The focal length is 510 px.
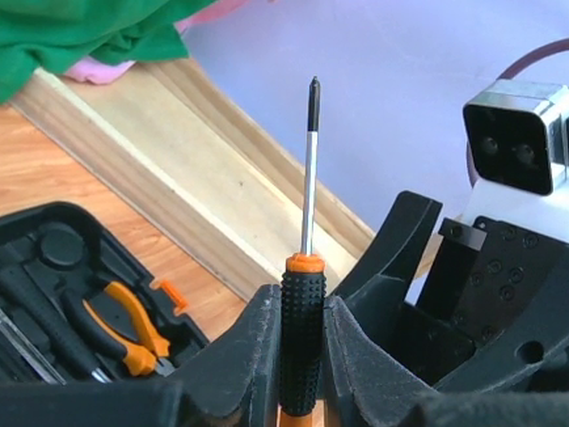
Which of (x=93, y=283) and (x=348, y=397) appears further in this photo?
(x=93, y=283)

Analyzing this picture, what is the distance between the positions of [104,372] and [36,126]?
276mm

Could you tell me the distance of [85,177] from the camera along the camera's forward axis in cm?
52.8

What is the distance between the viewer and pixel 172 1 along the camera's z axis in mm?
610

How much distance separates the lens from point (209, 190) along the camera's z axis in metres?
0.641

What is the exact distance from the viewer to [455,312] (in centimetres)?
21.9

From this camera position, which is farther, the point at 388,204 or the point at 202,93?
the point at 388,204

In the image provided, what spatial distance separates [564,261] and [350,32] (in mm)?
640

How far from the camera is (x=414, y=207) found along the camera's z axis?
0.763 feet

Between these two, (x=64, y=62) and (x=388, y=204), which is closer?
(x=64, y=62)

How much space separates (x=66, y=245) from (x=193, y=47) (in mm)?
531

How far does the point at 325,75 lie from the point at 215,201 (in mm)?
284

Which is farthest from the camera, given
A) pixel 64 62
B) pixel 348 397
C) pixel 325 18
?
pixel 325 18

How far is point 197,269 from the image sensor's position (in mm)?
550

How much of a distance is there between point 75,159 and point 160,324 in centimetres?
20.7

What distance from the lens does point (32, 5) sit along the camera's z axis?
0.456m

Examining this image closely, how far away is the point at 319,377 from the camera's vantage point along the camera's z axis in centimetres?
14.5

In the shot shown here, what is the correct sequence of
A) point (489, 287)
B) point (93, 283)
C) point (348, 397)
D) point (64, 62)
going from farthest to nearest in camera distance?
point (64, 62) → point (93, 283) → point (489, 287) → point (348, 397)

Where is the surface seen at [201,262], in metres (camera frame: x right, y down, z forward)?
(-0.090, 0.054, 0.557)

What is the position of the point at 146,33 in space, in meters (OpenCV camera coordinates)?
(-0.167, -0.218, 0.636)

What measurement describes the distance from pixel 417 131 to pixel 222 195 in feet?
0.986

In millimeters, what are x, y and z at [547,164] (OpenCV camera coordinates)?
(105, -20, 201)

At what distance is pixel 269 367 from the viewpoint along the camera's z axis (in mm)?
93
